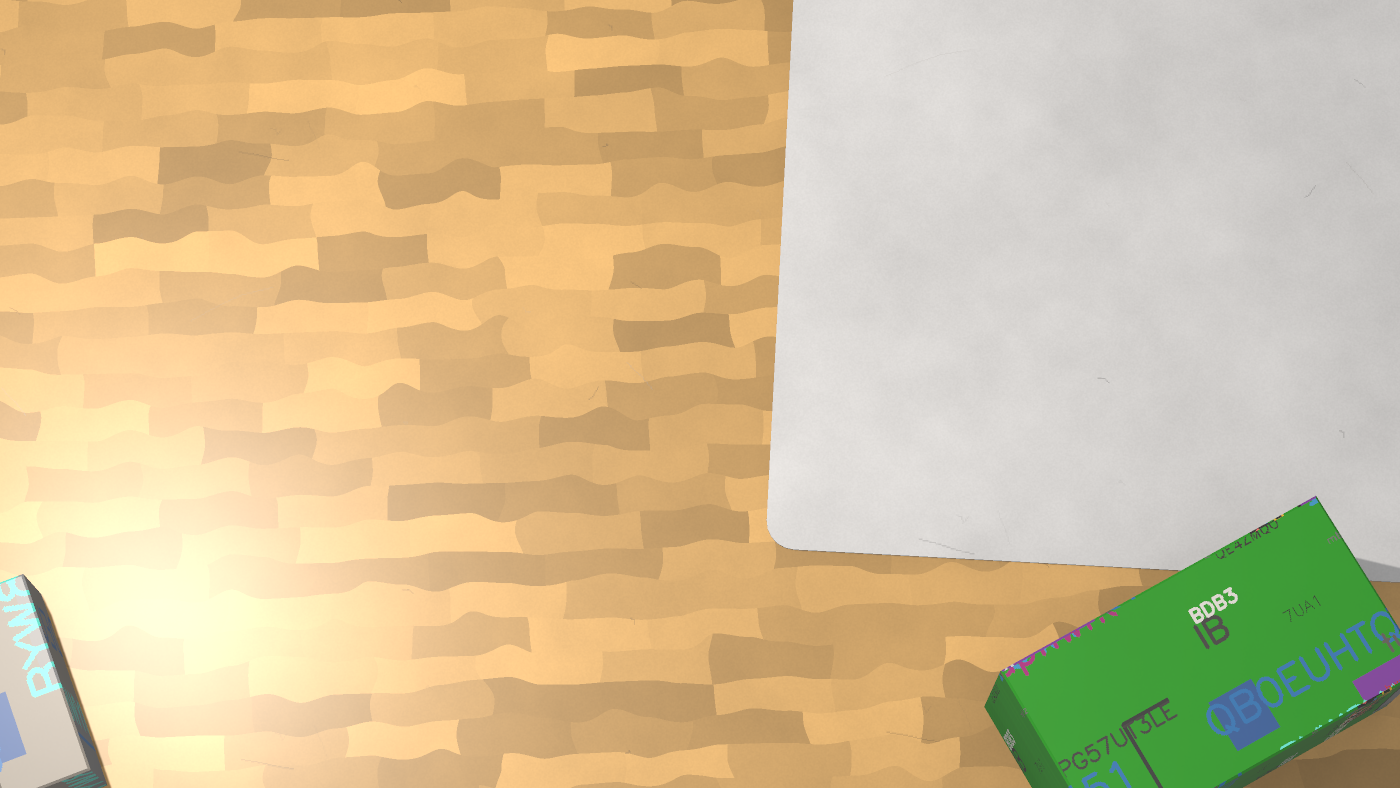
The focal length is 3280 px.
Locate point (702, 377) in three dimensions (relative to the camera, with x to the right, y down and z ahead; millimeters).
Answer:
(1, -6, 1200)

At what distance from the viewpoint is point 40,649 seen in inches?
44.77

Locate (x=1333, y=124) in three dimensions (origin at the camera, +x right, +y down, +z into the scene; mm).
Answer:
(237, -101, 1227)

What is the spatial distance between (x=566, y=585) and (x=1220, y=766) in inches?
9.61

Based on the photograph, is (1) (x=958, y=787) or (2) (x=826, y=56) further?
(2) (x=826, y=56)

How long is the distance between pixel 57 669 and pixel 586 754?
18.7 cm

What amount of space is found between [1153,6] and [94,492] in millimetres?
434

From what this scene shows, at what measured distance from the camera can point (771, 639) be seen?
1.173m

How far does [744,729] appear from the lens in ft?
3.820

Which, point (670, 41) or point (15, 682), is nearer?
point (15, 682)

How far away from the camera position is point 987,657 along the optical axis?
117.2 cm

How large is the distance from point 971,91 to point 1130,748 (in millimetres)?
272

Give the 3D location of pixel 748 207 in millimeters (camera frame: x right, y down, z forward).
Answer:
(18, -69, 1218)

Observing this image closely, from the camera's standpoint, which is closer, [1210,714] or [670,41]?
[1210,714]

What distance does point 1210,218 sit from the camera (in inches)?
47.89

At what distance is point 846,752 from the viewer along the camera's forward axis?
1.162 meters

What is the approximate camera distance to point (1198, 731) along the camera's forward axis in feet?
3.596

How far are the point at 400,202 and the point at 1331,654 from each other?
0.379 meters

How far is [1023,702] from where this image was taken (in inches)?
43.25

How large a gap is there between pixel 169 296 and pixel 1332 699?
44.4 centimetres

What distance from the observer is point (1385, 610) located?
1.107 meters
